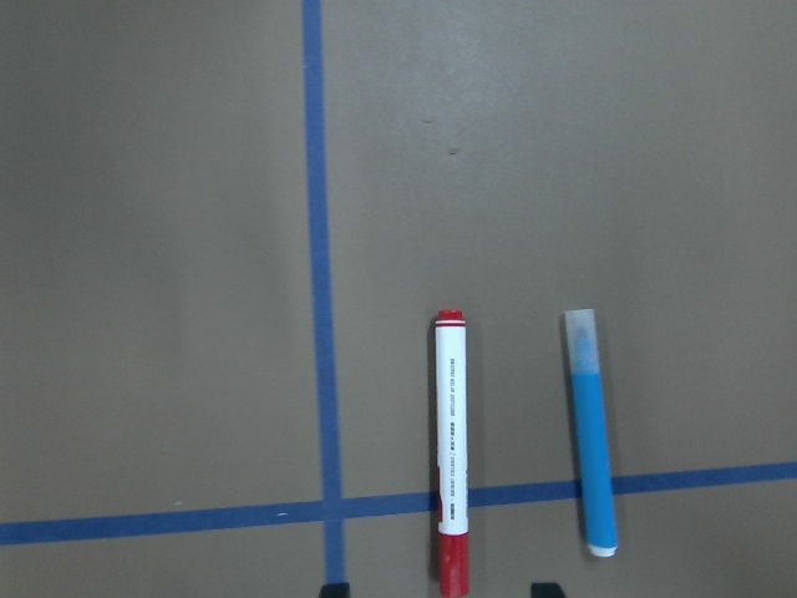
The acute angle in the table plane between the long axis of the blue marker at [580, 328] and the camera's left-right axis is 86 deg.
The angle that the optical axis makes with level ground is 78 deg.
